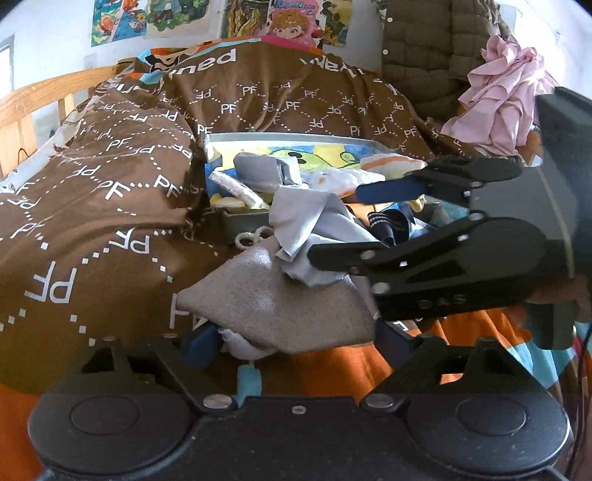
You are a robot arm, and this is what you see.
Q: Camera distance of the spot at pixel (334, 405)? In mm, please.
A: 59
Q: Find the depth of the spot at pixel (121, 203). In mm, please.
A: 187
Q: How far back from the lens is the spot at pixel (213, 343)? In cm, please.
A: 13
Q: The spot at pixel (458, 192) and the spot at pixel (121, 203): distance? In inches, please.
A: 10
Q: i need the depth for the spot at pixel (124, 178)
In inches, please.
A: 8
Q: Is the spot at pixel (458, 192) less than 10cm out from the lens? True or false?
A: false
